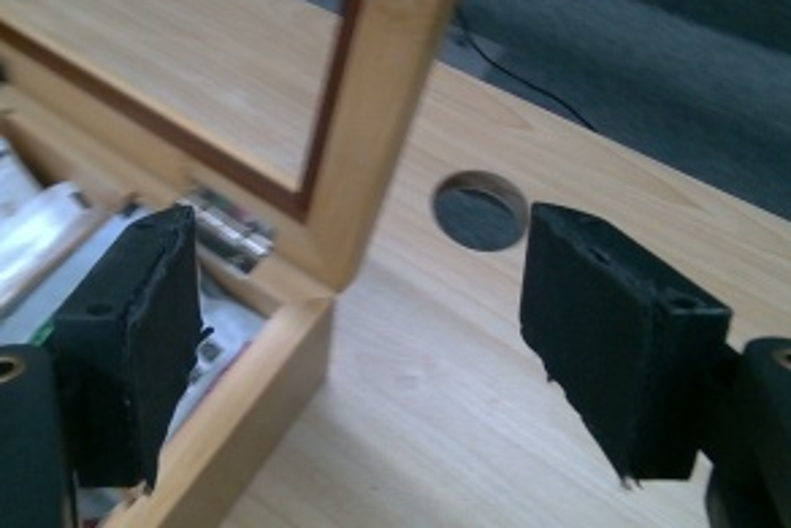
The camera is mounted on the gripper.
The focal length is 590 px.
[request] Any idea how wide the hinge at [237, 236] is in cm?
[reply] Roughly 1.7 cm.
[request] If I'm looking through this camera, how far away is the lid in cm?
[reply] Roughly 34.4 cm.
